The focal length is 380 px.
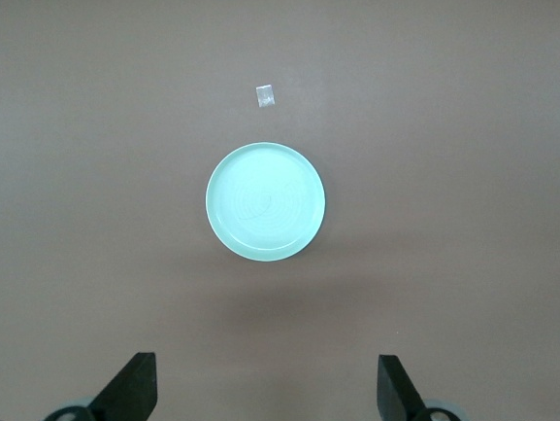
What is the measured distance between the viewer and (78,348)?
647 millimetres

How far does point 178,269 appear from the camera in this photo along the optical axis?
2.040ft

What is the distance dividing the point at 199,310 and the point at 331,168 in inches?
12.61

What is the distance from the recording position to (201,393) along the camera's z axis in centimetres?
65.2

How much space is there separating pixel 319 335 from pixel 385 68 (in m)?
0.440

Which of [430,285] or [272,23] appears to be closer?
[272,23]

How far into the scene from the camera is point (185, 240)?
61.5cm

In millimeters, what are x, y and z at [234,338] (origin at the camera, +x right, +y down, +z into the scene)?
(-77, 218, 636)

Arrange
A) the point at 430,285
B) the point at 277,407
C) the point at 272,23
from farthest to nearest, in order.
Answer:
the point at 277,407
the point at 430,285
the point at 272,23

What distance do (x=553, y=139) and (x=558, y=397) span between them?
17.61 inches

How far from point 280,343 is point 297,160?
30.8cm

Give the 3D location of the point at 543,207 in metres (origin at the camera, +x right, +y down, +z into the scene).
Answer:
(0.424, -0.005, 0.586)

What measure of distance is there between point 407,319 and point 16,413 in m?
0.707

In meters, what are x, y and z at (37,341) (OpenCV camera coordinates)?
(-0.416, 0.225, 0.648)

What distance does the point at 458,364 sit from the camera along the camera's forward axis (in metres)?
0.629

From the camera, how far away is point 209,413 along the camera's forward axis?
0.658 meters

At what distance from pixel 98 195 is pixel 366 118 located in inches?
17.31

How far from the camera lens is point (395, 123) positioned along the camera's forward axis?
22.70 inches

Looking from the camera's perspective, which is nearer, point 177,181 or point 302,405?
point 177,181

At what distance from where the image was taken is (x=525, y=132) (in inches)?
22.49

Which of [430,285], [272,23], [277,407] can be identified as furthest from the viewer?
[277,407]

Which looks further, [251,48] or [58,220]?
[58,220]

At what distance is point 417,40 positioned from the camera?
1.831 ft
